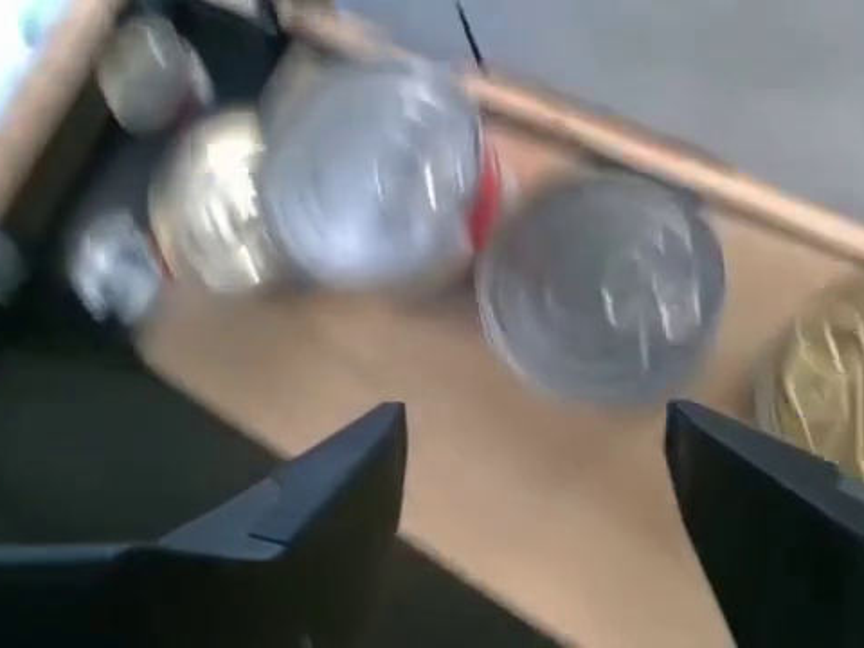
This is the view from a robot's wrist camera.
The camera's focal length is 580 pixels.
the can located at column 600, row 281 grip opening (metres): 0.087
